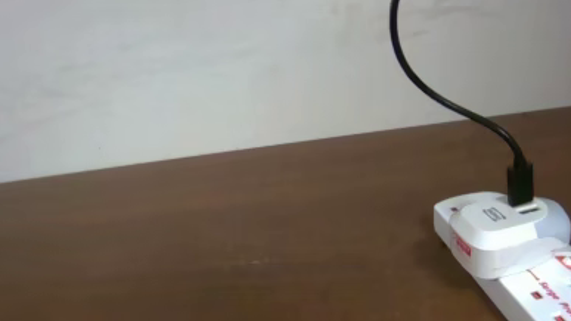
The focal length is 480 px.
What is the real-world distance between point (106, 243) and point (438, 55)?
0.42 m

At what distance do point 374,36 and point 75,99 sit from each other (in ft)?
1.27

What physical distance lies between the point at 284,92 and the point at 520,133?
0.899 feet

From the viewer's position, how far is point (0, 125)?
2.153ft

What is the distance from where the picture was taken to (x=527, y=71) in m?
0.57

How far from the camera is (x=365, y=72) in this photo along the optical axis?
0.59 metres

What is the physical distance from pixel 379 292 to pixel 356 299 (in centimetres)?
1.9

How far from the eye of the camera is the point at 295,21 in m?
0.57

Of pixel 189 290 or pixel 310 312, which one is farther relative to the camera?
pixel 189 290

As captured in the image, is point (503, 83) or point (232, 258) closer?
point (232, 258)

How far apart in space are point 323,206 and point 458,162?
0.15 m

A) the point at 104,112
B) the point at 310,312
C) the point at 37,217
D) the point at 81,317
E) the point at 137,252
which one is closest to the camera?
the point at 310,312

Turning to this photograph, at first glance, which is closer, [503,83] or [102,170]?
[503,83]

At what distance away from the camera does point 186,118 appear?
2.065ft

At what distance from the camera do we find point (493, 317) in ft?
1.02

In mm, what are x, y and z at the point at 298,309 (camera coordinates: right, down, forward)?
(10, 111, 349)

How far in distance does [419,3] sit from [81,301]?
46.3 cm

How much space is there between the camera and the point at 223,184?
561 millimetres

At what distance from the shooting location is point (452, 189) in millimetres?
463

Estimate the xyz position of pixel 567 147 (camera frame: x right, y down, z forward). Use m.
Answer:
(0.285, -0.012, 0.496)

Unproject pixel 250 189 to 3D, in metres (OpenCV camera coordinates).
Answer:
(-0.040, 0.033, 0.537)

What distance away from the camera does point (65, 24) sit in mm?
588

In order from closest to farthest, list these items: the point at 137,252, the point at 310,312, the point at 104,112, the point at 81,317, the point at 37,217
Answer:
the point at 310,312 → the point at 81,317 → the point at 137,252 → the point at 37,217 → the point at 104,112
